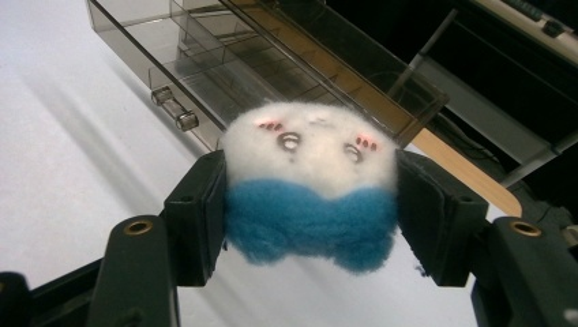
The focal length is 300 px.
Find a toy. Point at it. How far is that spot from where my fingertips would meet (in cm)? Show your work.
Where the fingertips would meet: at (311, 180), depth ≈ 11.2 cm
Toy: at (310, 184), depth ≈ 7.4 cm
Forward = object depth - fingertip depth = 7.4 - 11.2 = -3.8 cm
Right of the fingertips ≈ -0.3 cm
Down from the fingertips ≈ -0.1 cm
Distance = sqrt(forward^2 + right^2 + down^2) = sqrt((-3.8)^2 + (-0.3)^2 + (-0.1)^2) = 3.8 cm
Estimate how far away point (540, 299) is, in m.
0.047
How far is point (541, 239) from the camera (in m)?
0.061
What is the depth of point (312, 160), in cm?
7.6
